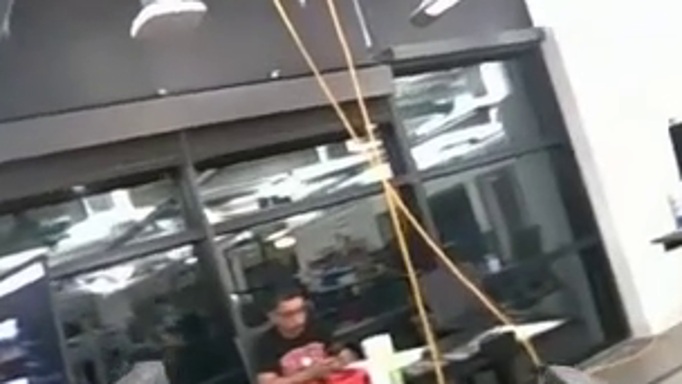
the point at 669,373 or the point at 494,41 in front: the point at 669,373
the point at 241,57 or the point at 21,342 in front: the point at 21,342
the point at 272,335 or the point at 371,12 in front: the point at 272,335
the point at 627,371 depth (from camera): 4.6 m
